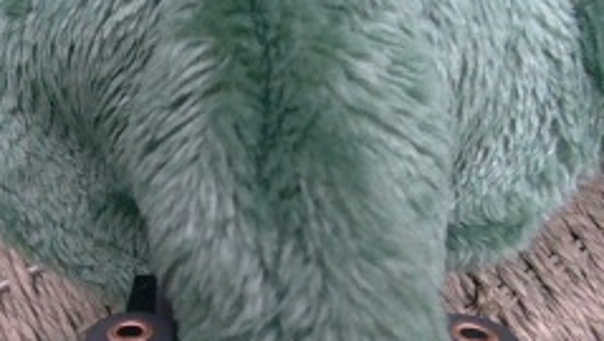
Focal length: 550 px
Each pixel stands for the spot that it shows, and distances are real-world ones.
<question>I'd like to know the distance between the spot at (188, 39) and the spot at (205, 147).</question>
<answer>Approximately 0.6 inches.</answer>
<question>Camera distance of the plush toy at (291, 162)?</question>
<answer>Somewhere near 2.8 inches.</answer>
<question>How far back from the lens is the spot at (29, 327)?</question>
<answer>Around 5.8 inches.</answer>
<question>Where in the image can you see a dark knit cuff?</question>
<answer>I don't see any dark knit cuff in this image.</answer>
